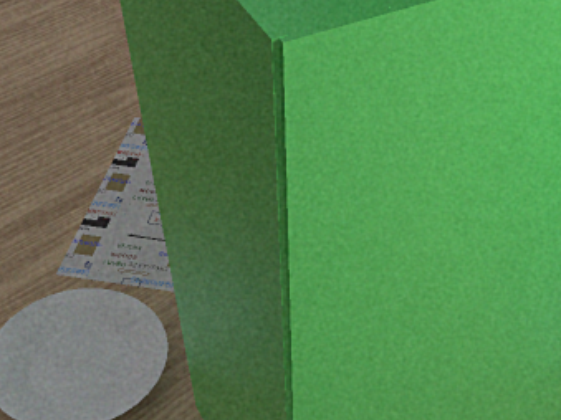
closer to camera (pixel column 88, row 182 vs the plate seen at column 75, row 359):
The plate seen at column 75, row 359.
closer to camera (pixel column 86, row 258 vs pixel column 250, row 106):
Pixel column 250, row 106.
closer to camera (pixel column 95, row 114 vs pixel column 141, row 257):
Pixel column 141, row 257.
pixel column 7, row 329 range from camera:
38.4 in.
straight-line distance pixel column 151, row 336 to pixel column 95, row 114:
16.4 in.
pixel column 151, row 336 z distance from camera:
38.2 in.
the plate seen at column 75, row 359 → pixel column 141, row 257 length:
6.4 in.
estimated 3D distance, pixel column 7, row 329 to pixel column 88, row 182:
10.3 in.
